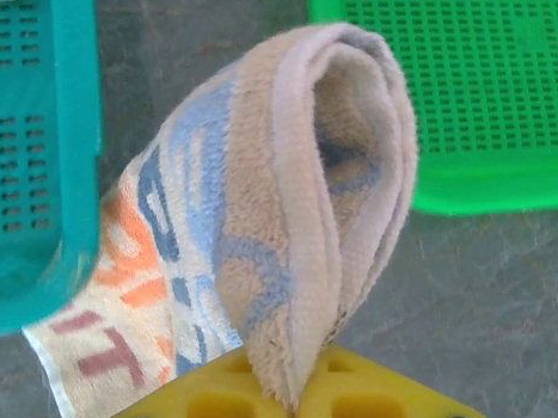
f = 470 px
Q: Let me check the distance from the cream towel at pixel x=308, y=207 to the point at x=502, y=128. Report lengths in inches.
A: About 11.6 in apart.
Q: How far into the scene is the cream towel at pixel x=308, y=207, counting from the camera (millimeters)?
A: That's 74 mm.
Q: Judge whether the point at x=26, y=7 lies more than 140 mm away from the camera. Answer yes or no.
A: yes
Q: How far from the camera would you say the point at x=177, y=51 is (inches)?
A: 11.8 in, roughly.
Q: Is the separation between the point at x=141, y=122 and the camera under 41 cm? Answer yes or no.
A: yes
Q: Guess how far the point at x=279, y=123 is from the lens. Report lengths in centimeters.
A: Roughly 7.5 cm from the viewpoint.
